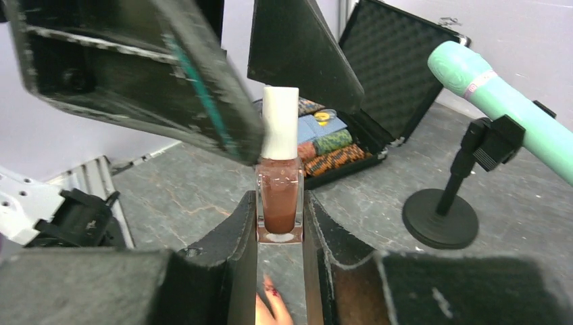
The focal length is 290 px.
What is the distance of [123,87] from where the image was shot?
0.319 ft

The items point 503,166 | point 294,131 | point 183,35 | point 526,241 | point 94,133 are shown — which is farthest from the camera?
point 94,133

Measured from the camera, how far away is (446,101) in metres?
0.684

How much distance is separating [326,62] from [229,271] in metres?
0.124

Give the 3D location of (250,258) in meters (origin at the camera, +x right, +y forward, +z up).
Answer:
(-0.011, 0.093, -0.030)

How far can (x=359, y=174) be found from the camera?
0.551m

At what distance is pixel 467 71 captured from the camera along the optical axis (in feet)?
1.005

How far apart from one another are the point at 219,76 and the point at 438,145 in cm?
60.3

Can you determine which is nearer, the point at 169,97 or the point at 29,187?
the point at 169,97

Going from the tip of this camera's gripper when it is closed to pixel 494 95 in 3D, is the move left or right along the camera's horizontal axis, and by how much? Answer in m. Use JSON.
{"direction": "right", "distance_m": 0.212}

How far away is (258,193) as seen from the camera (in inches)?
4.74

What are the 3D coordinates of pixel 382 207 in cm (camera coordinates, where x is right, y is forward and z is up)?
(16.4, 49.2, -7.4)

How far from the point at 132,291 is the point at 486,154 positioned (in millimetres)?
382

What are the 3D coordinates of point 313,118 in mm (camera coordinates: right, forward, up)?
(64, 649, 100)

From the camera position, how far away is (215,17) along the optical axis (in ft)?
0.550

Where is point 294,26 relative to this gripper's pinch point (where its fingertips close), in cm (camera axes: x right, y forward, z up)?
(0.7, 0.6, 9.0)

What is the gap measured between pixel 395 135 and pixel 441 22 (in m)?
0.305

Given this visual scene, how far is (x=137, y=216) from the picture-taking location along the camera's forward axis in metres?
0.534

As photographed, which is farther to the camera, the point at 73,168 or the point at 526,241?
the point at 73,168

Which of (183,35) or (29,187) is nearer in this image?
(183,35)

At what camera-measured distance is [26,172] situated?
0.608 m

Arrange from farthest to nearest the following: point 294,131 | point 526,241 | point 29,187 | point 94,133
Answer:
point 94,133, point 526,241, point 29,187, point 294,131

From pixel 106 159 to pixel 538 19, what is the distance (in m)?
0.899

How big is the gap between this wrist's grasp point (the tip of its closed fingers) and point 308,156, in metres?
0.400

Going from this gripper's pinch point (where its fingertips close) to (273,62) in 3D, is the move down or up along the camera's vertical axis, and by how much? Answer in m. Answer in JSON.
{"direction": "up", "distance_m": 0.076}

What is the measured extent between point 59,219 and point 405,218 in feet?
1.567

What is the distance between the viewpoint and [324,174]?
1.698ft
